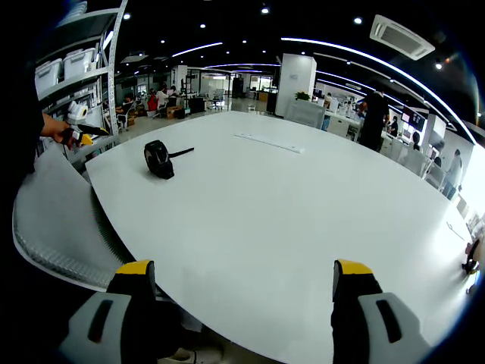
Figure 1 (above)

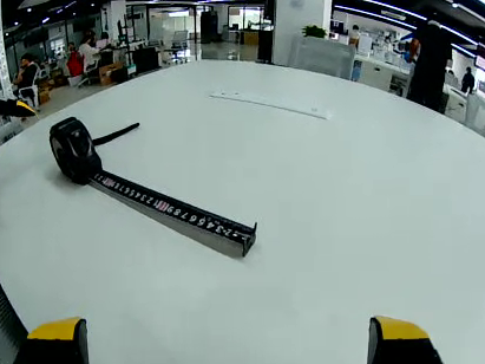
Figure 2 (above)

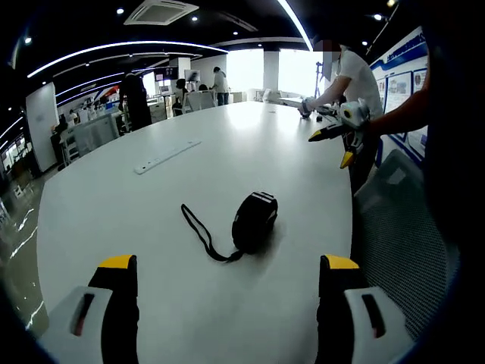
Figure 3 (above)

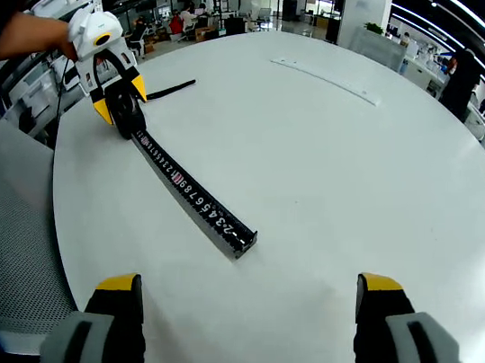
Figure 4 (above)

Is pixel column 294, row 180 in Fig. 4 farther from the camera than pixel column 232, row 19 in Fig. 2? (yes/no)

No.

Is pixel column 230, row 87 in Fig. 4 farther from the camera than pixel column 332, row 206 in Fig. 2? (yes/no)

Yes.

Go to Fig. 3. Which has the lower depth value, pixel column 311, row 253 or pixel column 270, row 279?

Pixel column 270, row 279.

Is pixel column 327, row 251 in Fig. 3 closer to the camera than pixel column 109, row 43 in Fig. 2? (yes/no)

Yes.

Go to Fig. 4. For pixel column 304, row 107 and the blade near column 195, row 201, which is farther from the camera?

Pixel column 304, row 107.

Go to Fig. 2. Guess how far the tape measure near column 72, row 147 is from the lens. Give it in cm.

26.8 centimetres.

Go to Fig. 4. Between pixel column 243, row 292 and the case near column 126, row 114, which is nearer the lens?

Pixel column 243, row 292.

